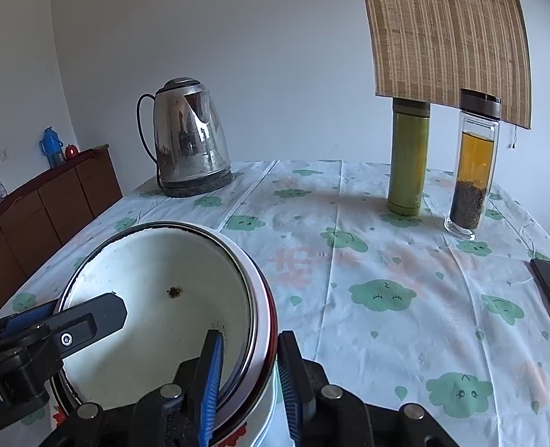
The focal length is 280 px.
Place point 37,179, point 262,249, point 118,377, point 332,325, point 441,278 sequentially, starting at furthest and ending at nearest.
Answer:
point 37,179 → point 262,249 → point 441,278 → point 332,325 → point 118,377

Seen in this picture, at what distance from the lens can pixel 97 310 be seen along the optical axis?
0.10 metres

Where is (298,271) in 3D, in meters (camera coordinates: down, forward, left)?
(0.054, 0.310, -0.027)

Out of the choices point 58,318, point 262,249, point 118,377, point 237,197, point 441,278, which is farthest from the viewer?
point 237,197

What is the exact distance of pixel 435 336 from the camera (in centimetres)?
21.1

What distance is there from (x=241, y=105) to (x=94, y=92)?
1358 millimetres

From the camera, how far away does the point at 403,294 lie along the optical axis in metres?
0.26

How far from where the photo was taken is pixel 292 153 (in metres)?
1.78

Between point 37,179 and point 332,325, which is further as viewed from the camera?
point 37,179

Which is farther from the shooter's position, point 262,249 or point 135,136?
point 135,136

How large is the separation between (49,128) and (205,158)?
7.442 ft

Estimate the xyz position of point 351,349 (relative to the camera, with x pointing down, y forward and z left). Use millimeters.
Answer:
(104, 212, -68)

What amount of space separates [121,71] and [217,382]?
2.35 m

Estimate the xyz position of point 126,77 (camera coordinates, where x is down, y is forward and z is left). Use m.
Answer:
(-1.191, 1.708, 1.087)

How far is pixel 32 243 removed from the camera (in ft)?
4.48

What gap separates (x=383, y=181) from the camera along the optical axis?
54.7 cm

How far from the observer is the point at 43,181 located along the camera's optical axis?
1.48m

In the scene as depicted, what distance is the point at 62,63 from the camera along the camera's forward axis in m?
1.69

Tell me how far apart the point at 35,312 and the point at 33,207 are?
1.99 meters

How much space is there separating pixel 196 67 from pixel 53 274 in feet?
5.59

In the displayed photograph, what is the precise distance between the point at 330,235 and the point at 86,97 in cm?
253.8

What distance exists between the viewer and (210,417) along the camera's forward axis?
67 millimetres

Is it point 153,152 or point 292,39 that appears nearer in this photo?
point 292,39
